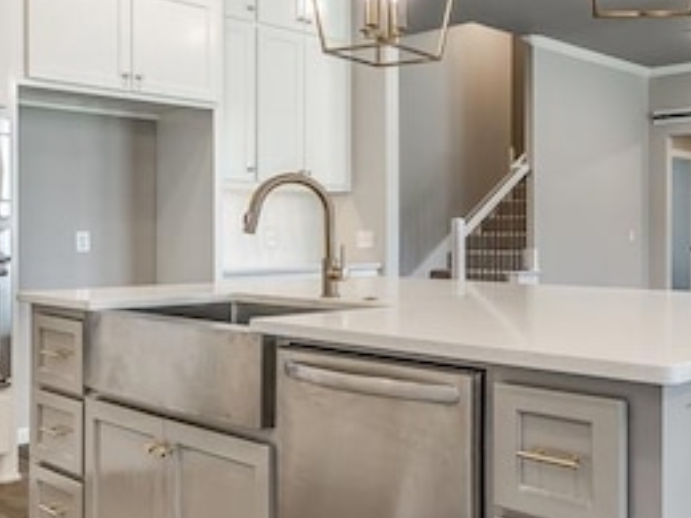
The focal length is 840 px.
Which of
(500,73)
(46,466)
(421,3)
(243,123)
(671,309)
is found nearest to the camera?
(671,309)

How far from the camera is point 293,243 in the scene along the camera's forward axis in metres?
5.29

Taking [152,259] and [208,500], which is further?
[152,259]

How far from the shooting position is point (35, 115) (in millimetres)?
4787

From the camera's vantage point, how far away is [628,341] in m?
1.43

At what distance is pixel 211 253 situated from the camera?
4.73m

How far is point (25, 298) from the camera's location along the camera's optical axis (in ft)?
9.77

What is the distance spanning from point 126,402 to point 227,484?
0.49 m

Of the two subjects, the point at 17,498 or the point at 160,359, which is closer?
the point at 160,359

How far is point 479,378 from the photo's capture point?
1491mm

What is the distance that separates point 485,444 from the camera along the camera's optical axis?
1.49 meters

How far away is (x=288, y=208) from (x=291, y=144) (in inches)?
15.7

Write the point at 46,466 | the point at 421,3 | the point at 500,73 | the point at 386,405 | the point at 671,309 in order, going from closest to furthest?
1. the point at 386,405
2. the point at 671,309
3. the point at 46,466
4. the point at 421,3
5. the point at 500,73

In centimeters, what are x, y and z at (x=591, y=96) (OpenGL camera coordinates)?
(244, 161, -797)

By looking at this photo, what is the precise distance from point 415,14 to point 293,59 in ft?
7.71

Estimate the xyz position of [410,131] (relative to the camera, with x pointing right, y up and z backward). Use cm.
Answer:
(66, 124, -811)

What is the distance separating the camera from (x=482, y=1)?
6375mm

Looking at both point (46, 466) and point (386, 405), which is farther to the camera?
point (46, 466)

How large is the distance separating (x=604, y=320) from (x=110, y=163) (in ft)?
12.5

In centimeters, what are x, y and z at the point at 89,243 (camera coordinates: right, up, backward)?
(-137, 10, -499)

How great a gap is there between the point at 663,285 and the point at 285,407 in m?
7.42

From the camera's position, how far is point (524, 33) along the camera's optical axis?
7.33m

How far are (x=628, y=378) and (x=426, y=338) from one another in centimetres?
44
